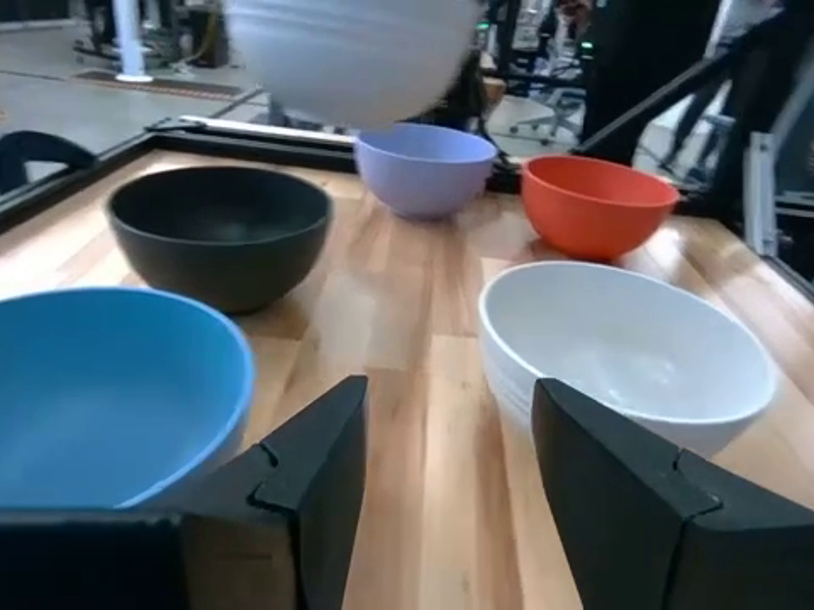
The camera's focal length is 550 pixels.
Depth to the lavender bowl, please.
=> 522 millimeters
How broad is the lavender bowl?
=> 130 millimeters
